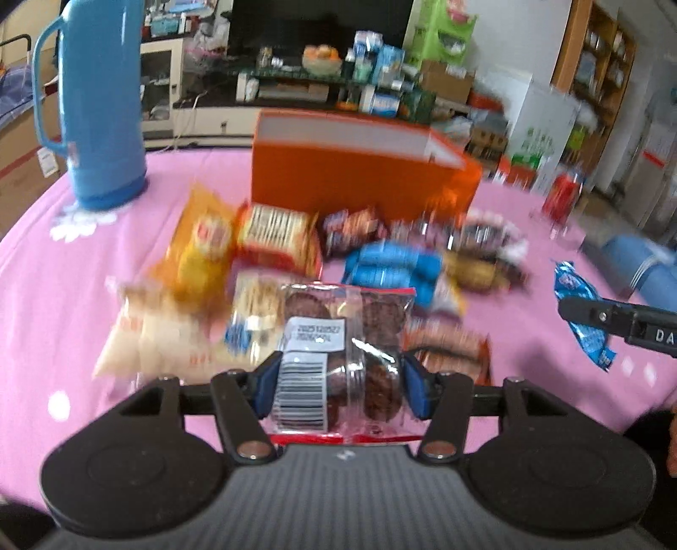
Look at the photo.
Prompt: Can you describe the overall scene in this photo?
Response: A table with a pink covering holds a pile of wrapped snacks, an open orange box and a tall blue jug. Dark gripper parts reach in from the bottom, and another dark gripper holds a shiny blue wrapper at the right. Behind the table is a cluttered room with a dark screen, boxes and shelves.

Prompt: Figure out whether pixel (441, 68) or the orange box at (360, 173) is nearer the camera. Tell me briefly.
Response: That would be the orange box at (360, 173).

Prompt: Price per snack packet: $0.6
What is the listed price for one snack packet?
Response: The listed price is $0.6 per snack packet.

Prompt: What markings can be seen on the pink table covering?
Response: It has scattered white markings, including a flower shape near the blue jug.

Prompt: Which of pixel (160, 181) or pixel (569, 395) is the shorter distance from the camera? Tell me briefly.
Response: Pixel (569, 395) is nearer.

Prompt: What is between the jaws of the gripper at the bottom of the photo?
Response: A clear packet of round brown snacks

